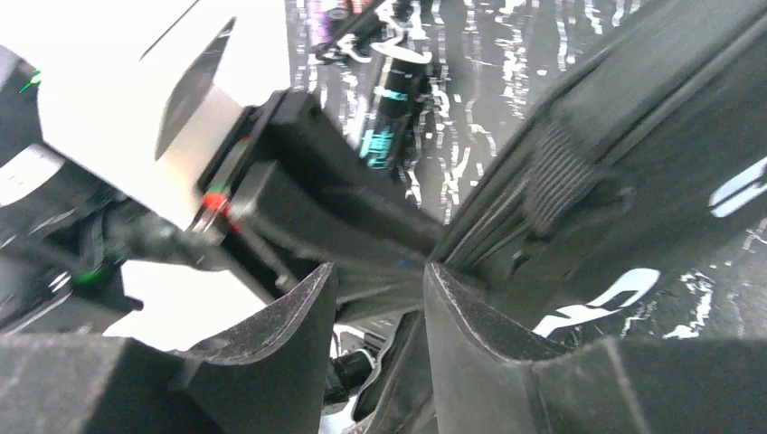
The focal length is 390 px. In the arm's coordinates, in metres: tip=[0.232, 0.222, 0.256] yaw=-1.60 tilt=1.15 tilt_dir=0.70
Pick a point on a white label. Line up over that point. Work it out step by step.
White label: pixel (35, 165)
Going straight down, the gripper lands at: (656, 227)
Error right in the picture: about -0.072 m
Error up in the picture: about 0.040 m
Picture right, in the arm's axes = (cos(yaw), sin(yaw)) = (cos(-1.60), sin(-1.60)) = (-0.029, -1.000)
Picture up, in the arm's axes = (-sin(yaw), cos(yaw)) = (1.000, -0.029)
Move = error right * picture right + error up * picture up = -0.072 * (-0.029, -1.000) + 0.040 * (1.000, -0.029) = (0.042, 0.071) m
Goal = tip + move = (0.232, 0.222) + (0.042, 0.071) = (0.274, 0.293) m
Distance to move = sqrt(0.042^2 + 0.071^2) = 0.082 m
Lined up already (within 0.02 m)? 0.082 >= 0.02, so no
